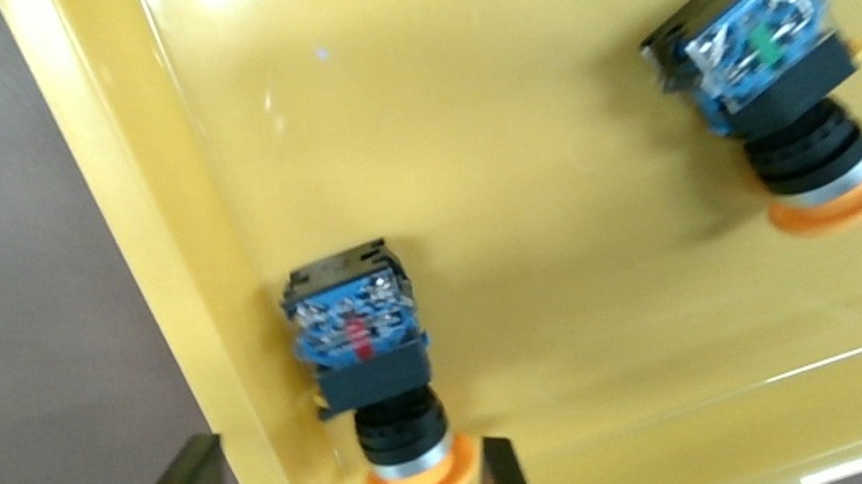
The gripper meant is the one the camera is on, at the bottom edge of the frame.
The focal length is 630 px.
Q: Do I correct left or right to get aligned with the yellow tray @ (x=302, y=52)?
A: Left, as far as I can tell.
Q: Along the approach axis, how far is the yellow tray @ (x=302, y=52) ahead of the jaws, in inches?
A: 1.3 in or so.
